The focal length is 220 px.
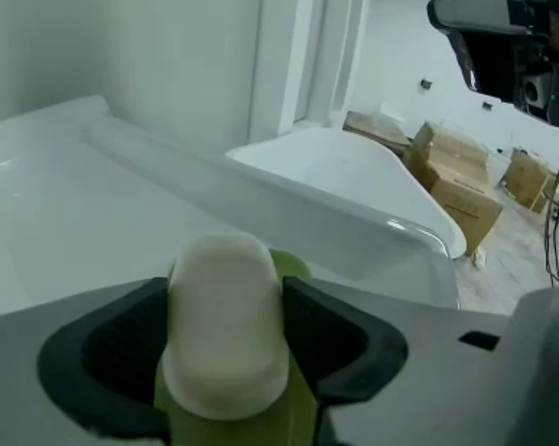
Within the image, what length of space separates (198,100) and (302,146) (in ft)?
2.407

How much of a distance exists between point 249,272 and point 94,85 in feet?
1.808

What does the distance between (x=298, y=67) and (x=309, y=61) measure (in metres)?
0.741

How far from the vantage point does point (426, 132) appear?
5.402ft

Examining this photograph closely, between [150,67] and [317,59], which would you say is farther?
[317,59]

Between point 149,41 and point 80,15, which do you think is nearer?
point 80,15

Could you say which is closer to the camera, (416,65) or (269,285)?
(269,285)

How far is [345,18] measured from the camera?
1285mm

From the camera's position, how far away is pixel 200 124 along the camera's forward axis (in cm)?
72.0

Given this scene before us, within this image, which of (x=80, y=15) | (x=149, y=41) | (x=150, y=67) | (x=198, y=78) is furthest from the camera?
(x=198, y=78)

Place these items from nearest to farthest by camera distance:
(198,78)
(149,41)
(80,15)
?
(80,15) → (149,41) → (198,78)

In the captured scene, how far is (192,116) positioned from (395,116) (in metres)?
3.686

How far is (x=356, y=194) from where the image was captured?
138.5 centimetres

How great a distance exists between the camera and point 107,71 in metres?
0.318

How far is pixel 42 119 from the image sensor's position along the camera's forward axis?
0.174 metres

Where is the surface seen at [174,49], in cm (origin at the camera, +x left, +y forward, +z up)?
(28.6, 44.7, 49.7)

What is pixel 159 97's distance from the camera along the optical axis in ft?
1.624

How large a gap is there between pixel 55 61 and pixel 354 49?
277.2 cm

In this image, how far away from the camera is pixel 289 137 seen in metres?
1.101

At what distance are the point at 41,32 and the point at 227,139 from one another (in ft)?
2.696

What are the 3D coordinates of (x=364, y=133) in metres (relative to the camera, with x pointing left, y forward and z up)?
(-0.632, 1.476, 0.608)

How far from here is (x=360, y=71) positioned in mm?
3228

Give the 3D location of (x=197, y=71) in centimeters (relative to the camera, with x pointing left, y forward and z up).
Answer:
(25.8, 57.2, 50.3)
